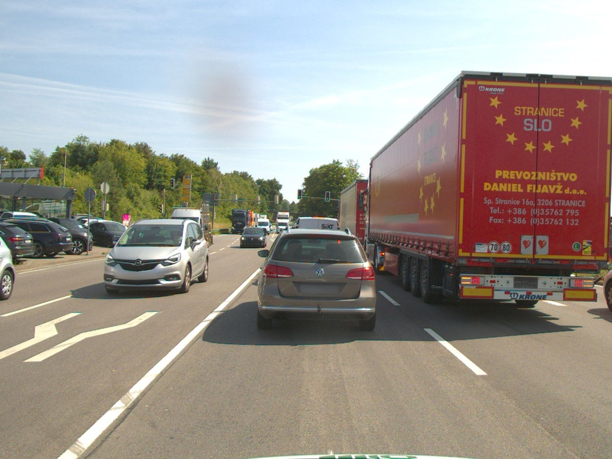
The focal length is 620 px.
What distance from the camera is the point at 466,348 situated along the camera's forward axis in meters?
7.89

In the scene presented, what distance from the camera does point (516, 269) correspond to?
41.4ft

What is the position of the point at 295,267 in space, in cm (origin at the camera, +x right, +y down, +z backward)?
(-14, 49, -843)

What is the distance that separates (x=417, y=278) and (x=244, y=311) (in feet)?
16.3

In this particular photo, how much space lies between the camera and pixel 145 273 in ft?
45.8

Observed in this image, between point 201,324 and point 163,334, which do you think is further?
point 201,324

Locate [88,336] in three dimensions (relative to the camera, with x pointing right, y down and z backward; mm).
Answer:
(-2996, 1411, -8705)

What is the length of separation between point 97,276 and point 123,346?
37.9 ft

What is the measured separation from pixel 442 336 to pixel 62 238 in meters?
20.7

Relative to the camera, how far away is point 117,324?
988cm

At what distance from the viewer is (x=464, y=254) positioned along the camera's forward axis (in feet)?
32.9

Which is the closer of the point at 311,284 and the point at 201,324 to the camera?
the point at 311,284

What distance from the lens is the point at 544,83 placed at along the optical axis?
9928 millimetres

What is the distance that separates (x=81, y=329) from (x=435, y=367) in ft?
17.0

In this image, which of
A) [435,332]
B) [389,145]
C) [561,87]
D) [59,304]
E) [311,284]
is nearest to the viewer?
[311,284]

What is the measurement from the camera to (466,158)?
32.7 feet

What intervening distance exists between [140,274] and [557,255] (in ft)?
28.8

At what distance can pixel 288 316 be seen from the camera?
8.79 meters

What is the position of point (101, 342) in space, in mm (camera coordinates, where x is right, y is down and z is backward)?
(-2687, 1417, -8259)

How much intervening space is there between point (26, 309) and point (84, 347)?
4.41 m

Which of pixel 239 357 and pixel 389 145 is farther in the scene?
pixel 389 145

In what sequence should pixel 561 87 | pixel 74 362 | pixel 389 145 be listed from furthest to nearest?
pixel 389 145, pixel 561 87, pixel 74 362

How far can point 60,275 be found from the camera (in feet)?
63.1
